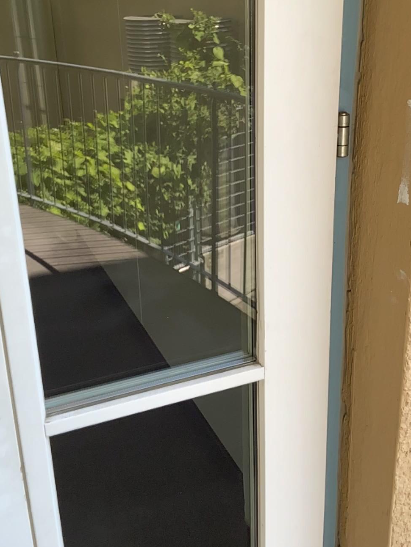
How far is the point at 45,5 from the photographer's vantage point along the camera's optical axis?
371cm

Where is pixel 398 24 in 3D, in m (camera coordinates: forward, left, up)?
(0.91, -0.27, 0.34)

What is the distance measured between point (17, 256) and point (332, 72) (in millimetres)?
530

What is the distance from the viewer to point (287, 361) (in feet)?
3.83

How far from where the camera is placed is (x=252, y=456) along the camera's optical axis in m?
1.31

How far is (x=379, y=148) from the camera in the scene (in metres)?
1.01

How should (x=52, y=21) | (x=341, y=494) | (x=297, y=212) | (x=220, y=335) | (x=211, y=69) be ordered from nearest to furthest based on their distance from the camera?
(x=297, y=212), (x=341, y=494), (x=211, y=69), (x=220, y=335), (x=52, y=21)

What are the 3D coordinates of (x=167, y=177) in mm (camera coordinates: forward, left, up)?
(2262, 129, 324)

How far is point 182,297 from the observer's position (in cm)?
237

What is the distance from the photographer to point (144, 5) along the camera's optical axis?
7.40 ft

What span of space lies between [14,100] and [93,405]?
3.03 metres

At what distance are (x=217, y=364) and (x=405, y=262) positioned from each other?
0.35m

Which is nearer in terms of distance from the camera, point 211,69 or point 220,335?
point 211,69

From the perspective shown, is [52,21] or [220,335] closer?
[220,335]

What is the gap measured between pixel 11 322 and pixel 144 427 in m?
1.58

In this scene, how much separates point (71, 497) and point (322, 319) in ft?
4.44

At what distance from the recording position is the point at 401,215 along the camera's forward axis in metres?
1.00

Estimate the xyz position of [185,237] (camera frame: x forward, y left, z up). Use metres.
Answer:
(2.25, 0.06, 0.12)

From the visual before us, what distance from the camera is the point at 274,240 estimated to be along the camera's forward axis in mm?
1063

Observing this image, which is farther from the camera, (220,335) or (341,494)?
(220,335)

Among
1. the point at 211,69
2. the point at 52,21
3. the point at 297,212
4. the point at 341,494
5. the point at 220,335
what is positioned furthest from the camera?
the point at 52,21

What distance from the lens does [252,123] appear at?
101cm

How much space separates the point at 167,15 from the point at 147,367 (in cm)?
153
